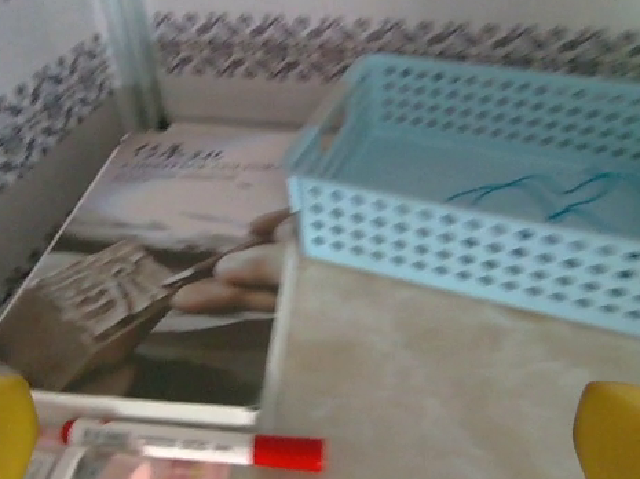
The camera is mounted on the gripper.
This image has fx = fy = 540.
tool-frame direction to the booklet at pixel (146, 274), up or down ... down
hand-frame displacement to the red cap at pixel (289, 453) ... 0.7 cm to the left, 16.3 cm down, 12.5 cm forward
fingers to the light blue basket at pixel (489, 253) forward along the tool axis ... 22.5 cm
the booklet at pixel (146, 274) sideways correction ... 10.3 cm to the left
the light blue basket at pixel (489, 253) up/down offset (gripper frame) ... 10.2 cm down
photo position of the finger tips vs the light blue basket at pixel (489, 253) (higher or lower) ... lower
